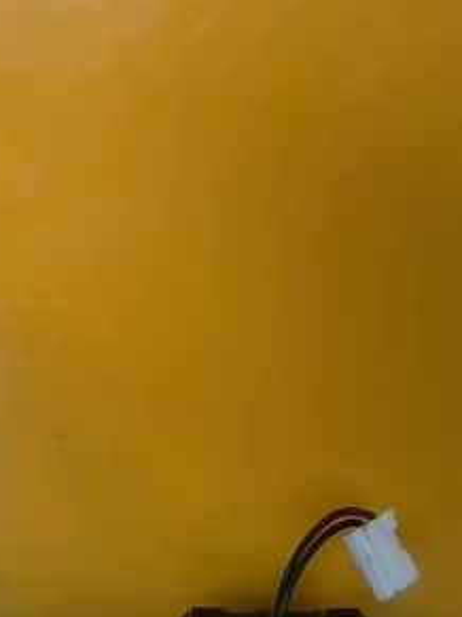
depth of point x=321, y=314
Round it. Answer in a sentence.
The distance from the camera to point x=321, y=314 comes out to 0.09 meters.
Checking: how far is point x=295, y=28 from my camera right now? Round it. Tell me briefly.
The range from the camera to point x=295, y=28 is 0.08 meters.
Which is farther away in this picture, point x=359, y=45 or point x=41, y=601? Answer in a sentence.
Out of point x=359, y=45 and point x=41, y=601, the one further from the camera is point x=41, y=601.
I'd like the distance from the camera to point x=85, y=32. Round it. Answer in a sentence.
From where the picture was taken, point x=85, y=32 is about 0.08 meters away.
